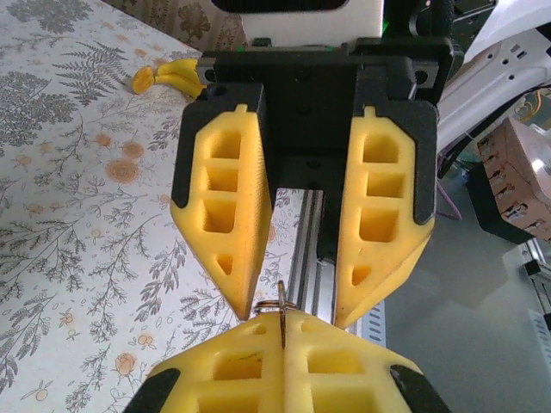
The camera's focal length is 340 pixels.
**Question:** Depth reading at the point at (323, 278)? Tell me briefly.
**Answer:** Somewhere near 47.5 cm.

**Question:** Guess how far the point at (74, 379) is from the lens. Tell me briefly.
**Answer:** Depth: 29.6 cm.

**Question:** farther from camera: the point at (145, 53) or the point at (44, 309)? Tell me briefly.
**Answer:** The point at (145, 53), I'd say.

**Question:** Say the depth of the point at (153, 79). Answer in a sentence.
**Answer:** The depth is 52.8 cm.

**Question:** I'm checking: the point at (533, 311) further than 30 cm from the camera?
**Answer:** Yes

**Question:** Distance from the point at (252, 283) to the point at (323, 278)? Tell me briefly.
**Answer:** 38.4 cm or so.

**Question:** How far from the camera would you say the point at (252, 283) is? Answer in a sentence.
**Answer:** The depth is 10.6 cm.

